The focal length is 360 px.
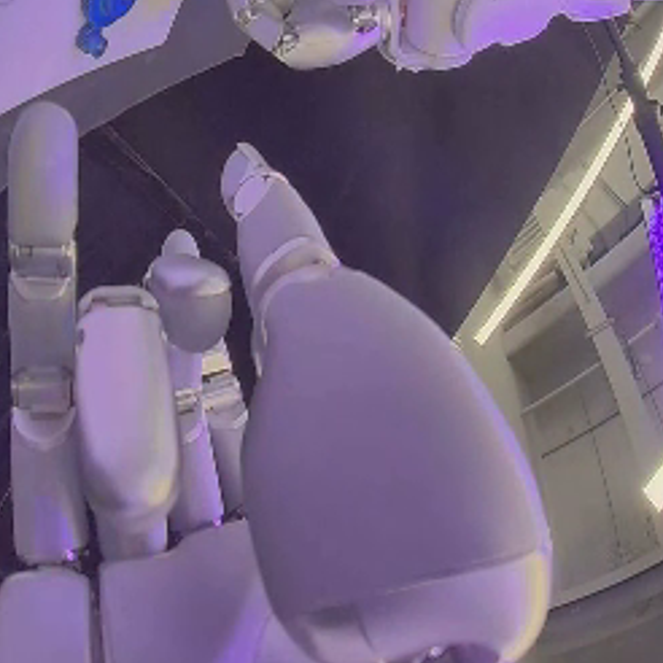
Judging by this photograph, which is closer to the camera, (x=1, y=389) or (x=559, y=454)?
(x=1, y=389)

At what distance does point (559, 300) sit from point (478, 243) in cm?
203.6

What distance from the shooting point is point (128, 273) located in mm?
821

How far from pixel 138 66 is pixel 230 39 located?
32.1 cm

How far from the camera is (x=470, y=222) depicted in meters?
1.210

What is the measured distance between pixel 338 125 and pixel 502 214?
25.38 inches

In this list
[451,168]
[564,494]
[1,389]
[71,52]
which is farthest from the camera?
[564,494]

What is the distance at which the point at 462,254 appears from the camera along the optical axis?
4.110 ft

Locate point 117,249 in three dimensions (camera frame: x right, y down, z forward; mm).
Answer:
(-542, -164, 810)

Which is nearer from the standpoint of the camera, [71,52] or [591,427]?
[71,52]

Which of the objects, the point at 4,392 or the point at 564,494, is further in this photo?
the point at 564,494

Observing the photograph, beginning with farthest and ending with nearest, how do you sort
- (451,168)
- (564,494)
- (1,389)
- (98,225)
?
(564,494)
(451,168)
(98,225)
(1,389)

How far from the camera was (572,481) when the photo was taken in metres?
2.118

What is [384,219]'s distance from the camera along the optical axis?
1182 millimetres

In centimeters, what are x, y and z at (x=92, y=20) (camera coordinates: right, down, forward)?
(-17.6, -18.9, 19.6)

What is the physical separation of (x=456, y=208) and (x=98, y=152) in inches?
44.45

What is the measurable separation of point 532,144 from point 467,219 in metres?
0.340

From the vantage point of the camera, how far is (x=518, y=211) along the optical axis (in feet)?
3.992

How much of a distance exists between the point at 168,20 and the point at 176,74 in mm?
153

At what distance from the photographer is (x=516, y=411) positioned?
257.2 cm

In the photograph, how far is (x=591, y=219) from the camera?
3.216m

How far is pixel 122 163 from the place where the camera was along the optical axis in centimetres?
86.0

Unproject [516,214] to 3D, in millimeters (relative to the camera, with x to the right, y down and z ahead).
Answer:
(680, -330, 1220)
